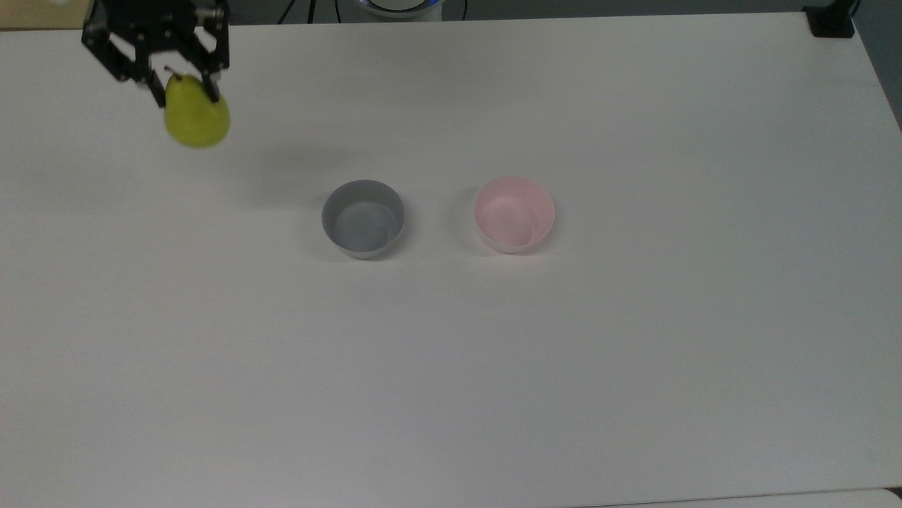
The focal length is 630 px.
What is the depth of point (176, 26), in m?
0.60
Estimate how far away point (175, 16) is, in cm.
59.6
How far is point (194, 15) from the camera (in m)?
0.60
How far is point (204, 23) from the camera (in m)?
0.61
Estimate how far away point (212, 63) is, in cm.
65.2
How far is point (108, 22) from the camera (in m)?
0.59
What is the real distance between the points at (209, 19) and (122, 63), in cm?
11.0
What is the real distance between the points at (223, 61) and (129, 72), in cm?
9.6
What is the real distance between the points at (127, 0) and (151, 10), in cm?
2.1
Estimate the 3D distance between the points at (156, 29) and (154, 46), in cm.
2.1
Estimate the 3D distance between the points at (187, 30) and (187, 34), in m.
0.004
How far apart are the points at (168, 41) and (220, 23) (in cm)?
5.3
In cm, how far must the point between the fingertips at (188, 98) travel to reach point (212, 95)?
3.2
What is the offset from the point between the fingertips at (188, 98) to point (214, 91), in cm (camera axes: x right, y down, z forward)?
3.2, -0.5, -1.0
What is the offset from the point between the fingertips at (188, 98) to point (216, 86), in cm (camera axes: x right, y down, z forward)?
3.7, -0.9, -1.5
